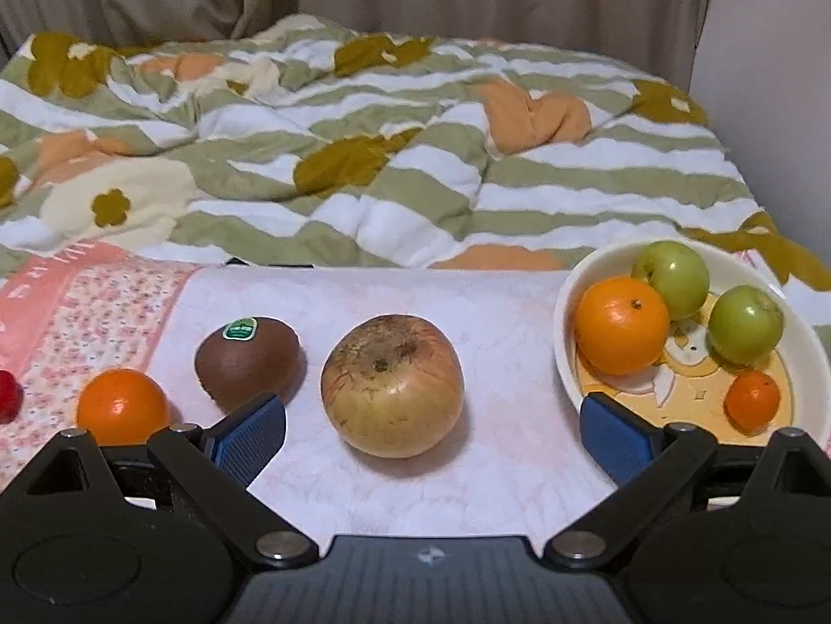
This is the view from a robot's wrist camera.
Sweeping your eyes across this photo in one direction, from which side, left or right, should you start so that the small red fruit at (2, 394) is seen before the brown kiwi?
Left.
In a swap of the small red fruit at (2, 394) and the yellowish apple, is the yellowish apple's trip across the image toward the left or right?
Left.
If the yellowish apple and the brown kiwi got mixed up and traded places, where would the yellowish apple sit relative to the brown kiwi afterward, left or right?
Left.
